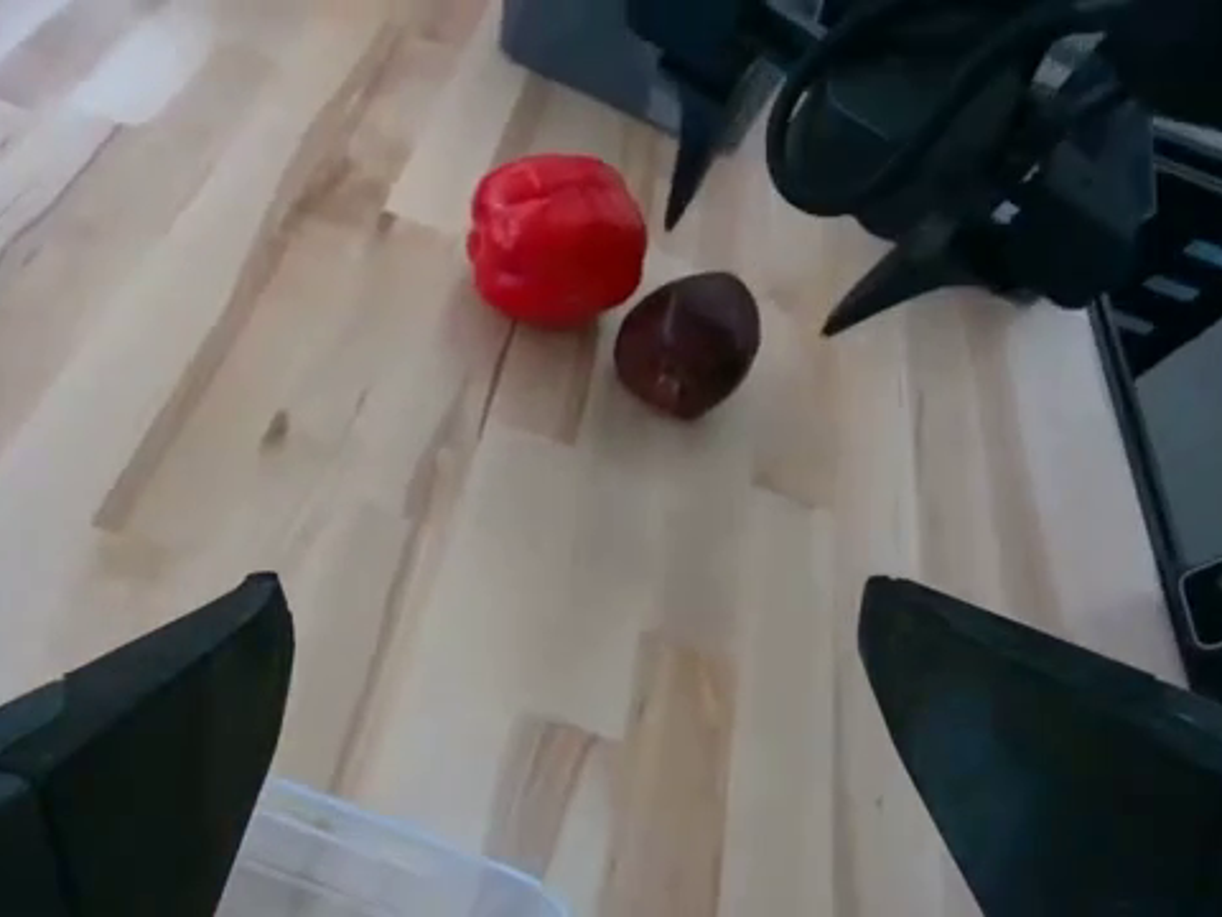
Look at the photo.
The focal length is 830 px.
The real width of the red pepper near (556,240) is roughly 85 mm.
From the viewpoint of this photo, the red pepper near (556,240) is 376 mm away.
